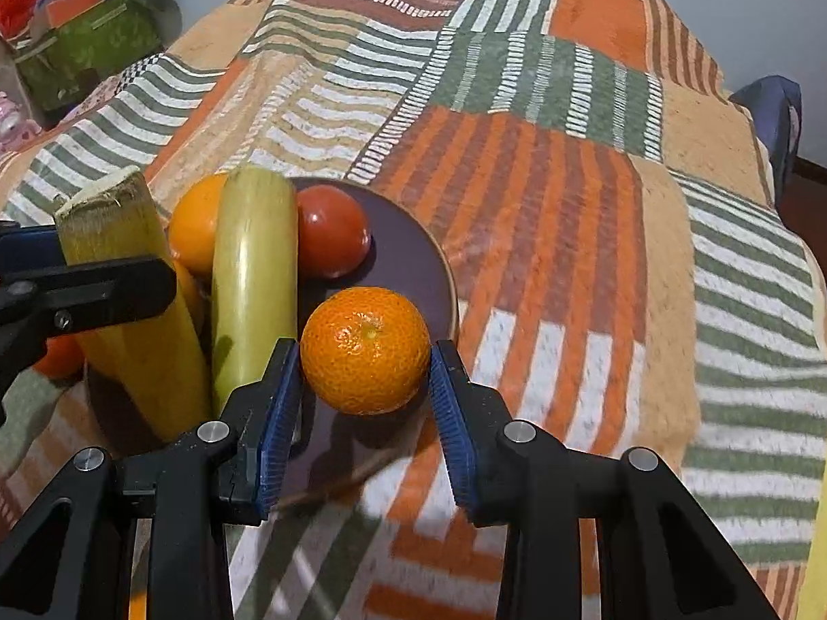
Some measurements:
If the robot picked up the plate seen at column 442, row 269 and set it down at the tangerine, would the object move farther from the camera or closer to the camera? closer
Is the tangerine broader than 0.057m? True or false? false
